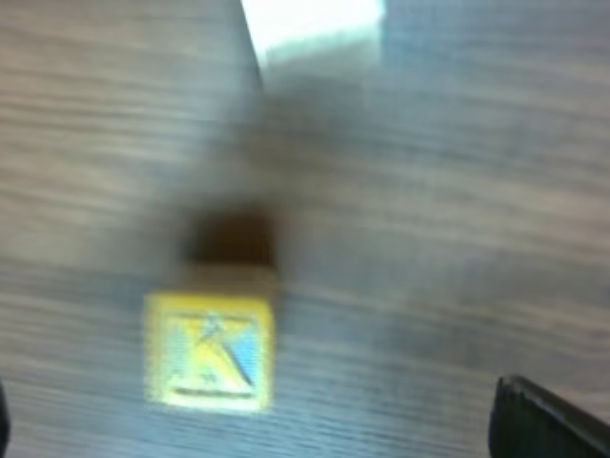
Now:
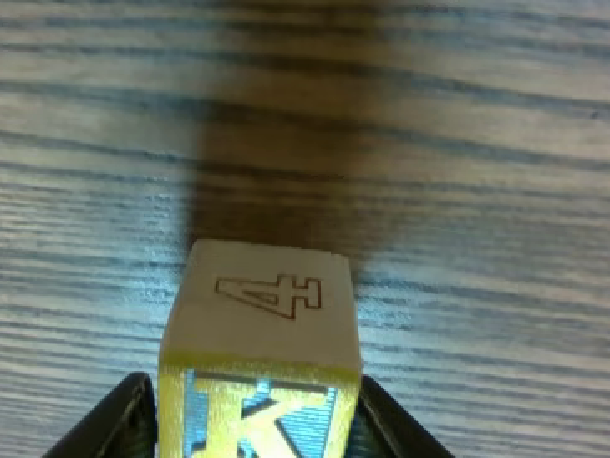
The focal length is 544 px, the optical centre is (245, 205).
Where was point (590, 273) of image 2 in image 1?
[399, 291]
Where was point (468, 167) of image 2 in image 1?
[316, 217]
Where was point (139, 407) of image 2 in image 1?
on the gripper
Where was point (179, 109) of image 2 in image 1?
[150, 175]
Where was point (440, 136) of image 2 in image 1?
[298, 196]
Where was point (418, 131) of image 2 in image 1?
[286, 193]
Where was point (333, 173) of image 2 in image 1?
[238, 217]
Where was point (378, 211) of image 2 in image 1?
[265, 244]
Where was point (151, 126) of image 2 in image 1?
[133, 184]
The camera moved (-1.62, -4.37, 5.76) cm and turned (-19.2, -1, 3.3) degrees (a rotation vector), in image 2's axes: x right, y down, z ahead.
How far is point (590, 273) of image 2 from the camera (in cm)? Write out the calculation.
Same point in image 1: (399, 291)
Lens distortion: small
Without the rotation = (399, 291) rotated by (19.2, 1, -3.3) degrees = (410, 98)
Shift in x = 410 - 590 = -180 px
Pixels from centre = 410 - 245 = 165 px
Depth = (focal length * move right - pixels from centre * move ahead) / shift = (544 * (-1.62) - 165 * 5.76) / (-180) = (-881.28 - 950.4) / (-180) = -1831.68 / (-180) = 10.2 cm
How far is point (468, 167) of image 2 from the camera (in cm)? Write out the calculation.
Same point in image 1: (316, 217)
Lens distortion: small
Without the rotation = (316, 217) rotated by (19.2, 1, -3.3) degrees = (325, 24)
Shift in x = 325 - 468 = -143 px
Pixels from centre = 325 - 245 = 80 px
Depth = (focal length * move right - pixels from centre * move ahead) / shift = (544 * (-1.62) - 80 * 5.76) / (-143) = (-881.28 - 460.8) / (-143) = -1342.08 / (-143) = 9.4 cm
